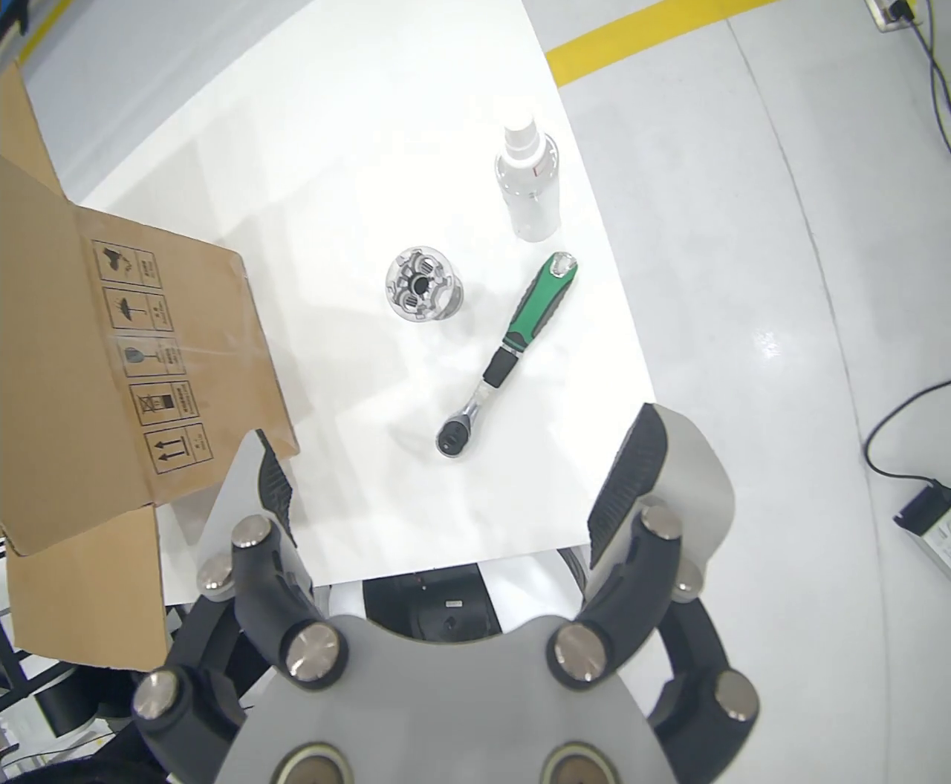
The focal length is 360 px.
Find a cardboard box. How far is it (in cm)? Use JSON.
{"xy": [147, 334], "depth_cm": 28.4}
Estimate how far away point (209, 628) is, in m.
0.072
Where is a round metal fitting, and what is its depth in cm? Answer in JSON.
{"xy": [425, 286], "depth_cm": 28.7}
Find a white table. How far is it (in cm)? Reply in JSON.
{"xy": [333, 134], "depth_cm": 34.7}
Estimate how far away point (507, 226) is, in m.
0.316
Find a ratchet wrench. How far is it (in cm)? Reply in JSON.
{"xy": [513, 350], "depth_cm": 31.3}
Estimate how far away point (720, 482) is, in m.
0.080
